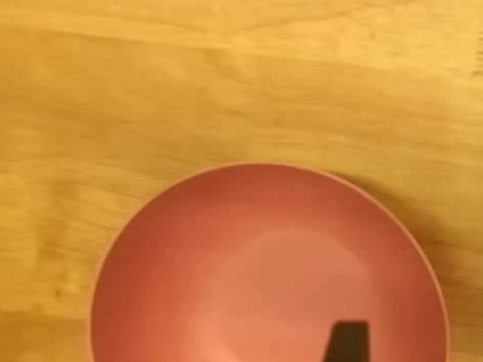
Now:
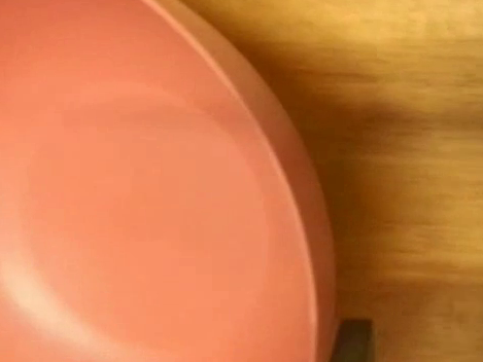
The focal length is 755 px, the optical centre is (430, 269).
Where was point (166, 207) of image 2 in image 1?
[314, 303]
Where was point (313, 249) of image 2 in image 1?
[441, 340]
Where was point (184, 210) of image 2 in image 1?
[326, 306]
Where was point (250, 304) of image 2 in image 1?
out of view
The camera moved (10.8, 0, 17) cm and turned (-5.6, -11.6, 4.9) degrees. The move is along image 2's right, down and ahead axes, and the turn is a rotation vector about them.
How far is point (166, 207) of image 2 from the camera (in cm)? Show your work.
In image 1: (314, 303)
Lens distortion: small
With the camera's turn undone = (314, 303) rotated by (5.6, 11.6, -4.9) degrees = (468, 232)
Shift in x = 468 - 166 = 302 px
Pixels from centre = 468 - 430 = 38 px
Depth = (focal length * move right - pixels from centre * move ahead) / shift = (755 * 10.8 - 38 * 17) / 302 = (8154 - 646) / 302 = 7508 / 302 = 24.9 cm
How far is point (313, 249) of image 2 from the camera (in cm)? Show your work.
In image 1: (441, 340)
Lens distortion: small
With the camera's turn undone = (441, 340) rotated by (5.6, 11.6, -4.9) degrees = (599, 259)
Shift in x = 599 - 313 = 286 px
Pixels from centre = 599 - 430 = 169 px
Depth = (focal length * move right - pixels from centre * move ahead) / shift = (755 * 10.8 - 169 * 17) / 286 = (8154 - 2873) / 286 = 5281 / 286 = 18.5 cm
